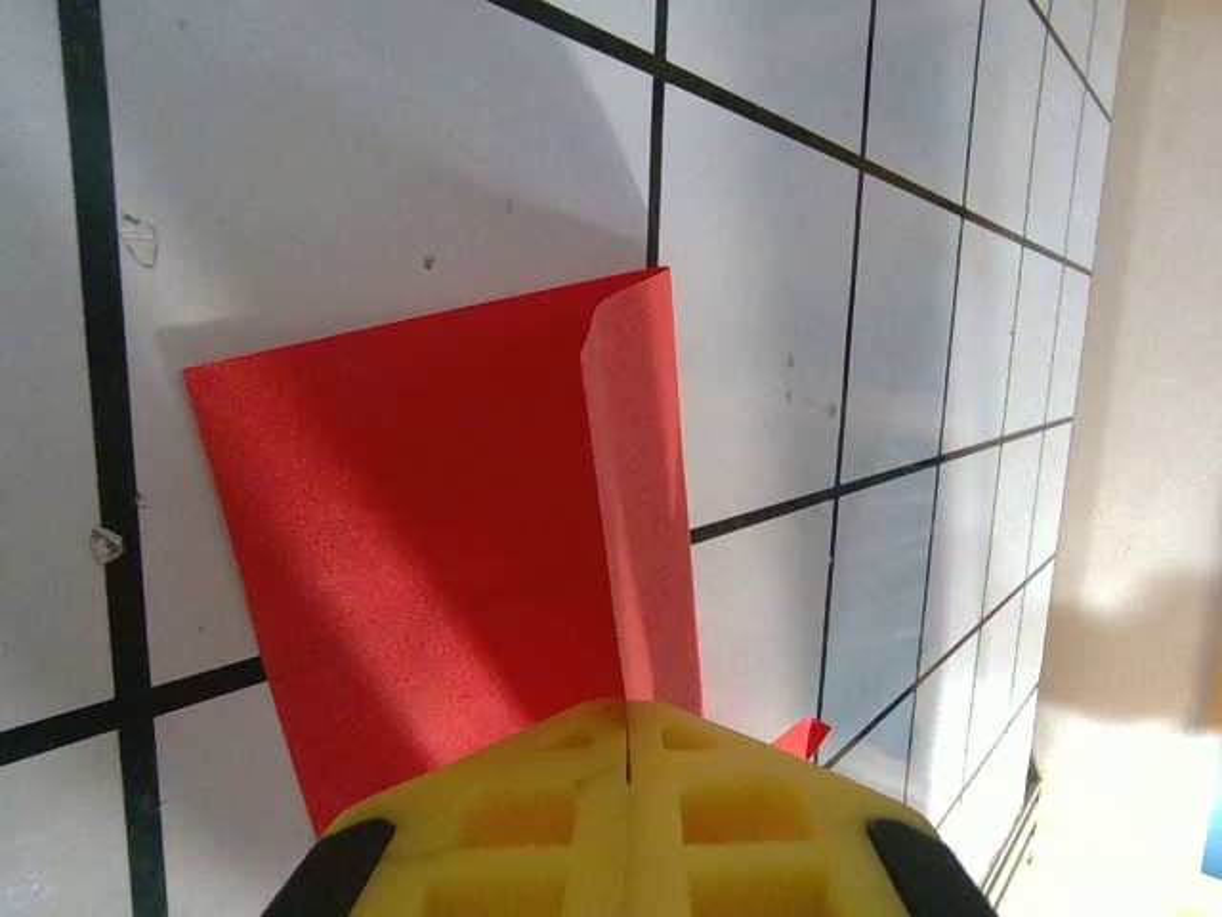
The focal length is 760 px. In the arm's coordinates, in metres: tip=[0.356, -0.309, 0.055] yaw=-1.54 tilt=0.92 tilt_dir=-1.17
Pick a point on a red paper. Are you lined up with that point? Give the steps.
Red paper: pixel (451, 486)
Where the gripper would land if lowered straight down: (415, 651)
Error right in the image ~ 0.009 m
Error up in the image ~ 0.026 m
Image right, in the arm's axes = (cos(yaw), sin(yaw)) = (cos(-1.54), sin(-1.54)) = (0.031, -1.000)
Image up, in the arm's axes = (-sin(yaw), cos(yaw)) = (1.000, 0.031)
Move = error right * image right + error up * image up = 0.009 * (0.031, -1.000) + 0.026 * (1.000, 0.031) = (0.026, -0.008) m
New position = tip + move = (0.356, -0.309) + (0.026, -0.008) = (0.382, -0.317) m
Length of the move = sqrt(0.026**2 + (-0.008)**2) = 0.027 m
Lined up (within 0.02 m)? 0.027 >= 0.02, so no
